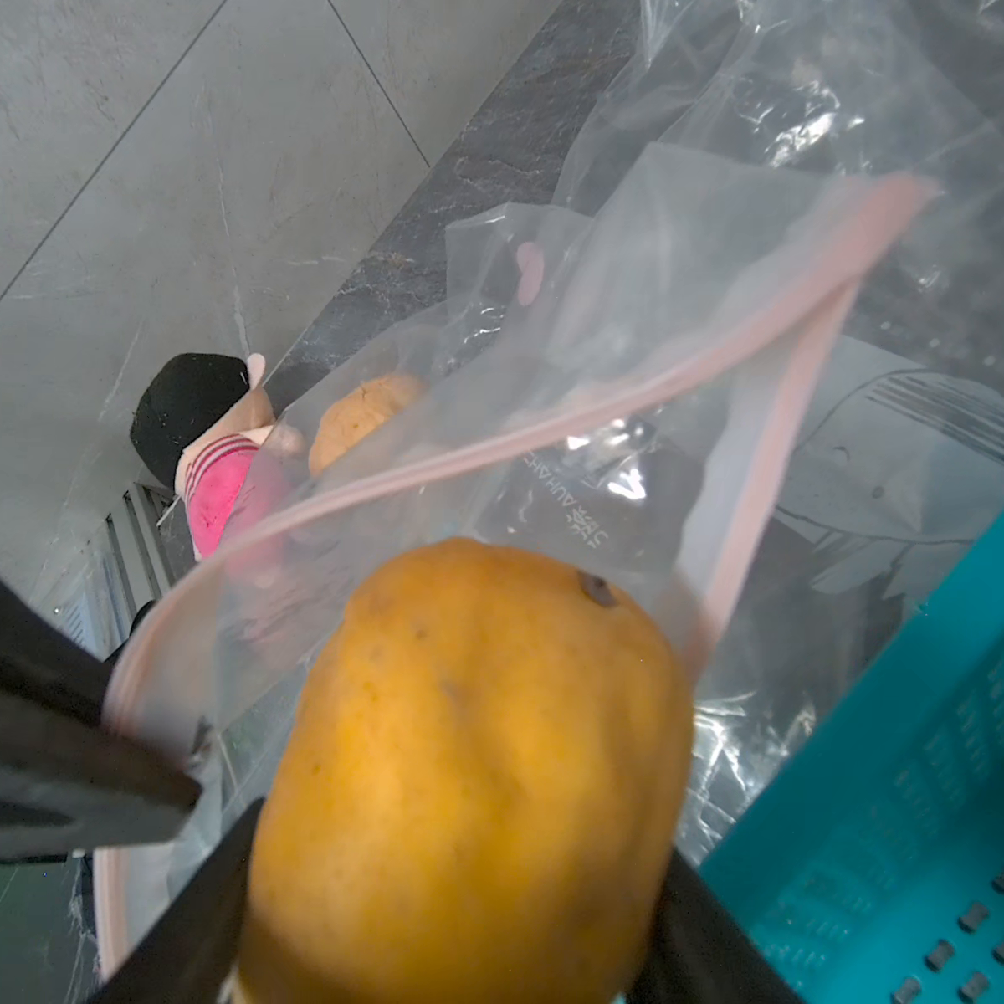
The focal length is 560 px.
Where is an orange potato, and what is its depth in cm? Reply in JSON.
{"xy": [463, 763], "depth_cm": 6.3}
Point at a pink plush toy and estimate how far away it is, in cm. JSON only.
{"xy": [218, 489], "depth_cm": 37.7}
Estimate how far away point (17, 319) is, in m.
0.467
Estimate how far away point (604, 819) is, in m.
0.065
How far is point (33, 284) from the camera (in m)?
0.461
